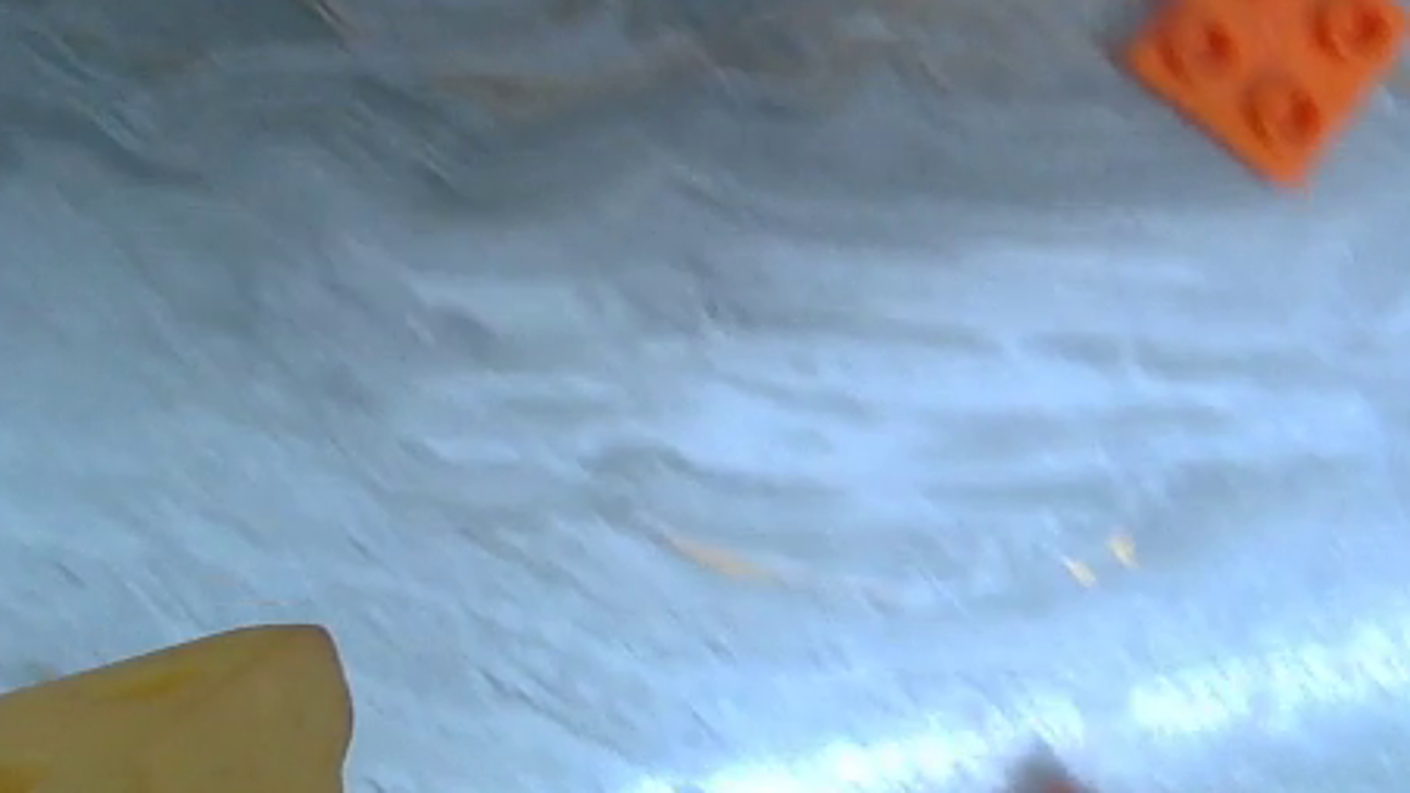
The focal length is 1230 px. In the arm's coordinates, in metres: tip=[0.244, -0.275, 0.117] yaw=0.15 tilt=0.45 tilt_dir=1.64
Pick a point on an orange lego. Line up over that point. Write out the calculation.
Orange lego: at (1274, 35)
Going straight down, the gripper lands at: (861, 457)
Gap right in the picture ≈ 0.060 m
Gap up in the picture ≈ 0.065 m
Picture right, in the arm's axes = (cos(yaw), sin(yaw)) = (cos(0.15), sin(0.15)) = (0.989, 0.149)
Picture up, in the arm's axes = (-sin(yaw), cos(yaw)) = (-0.149, 0.989)
Move = gap right × picture right + gap up × picture up = 0.060 × (0.989, 0.149) + 0.065 × (-0.149, 0.989) = (0.050, 0.073) m
Goal = tip + move = (0.244, -0.275) + (0.050, 0.073) = (0.294, -0.202) m
Length of the move = √(0.050² + 0.073²) = 0.088 m
Lined up before the move (within 0.02 m)? 0.088 ≥ 0.02, so no
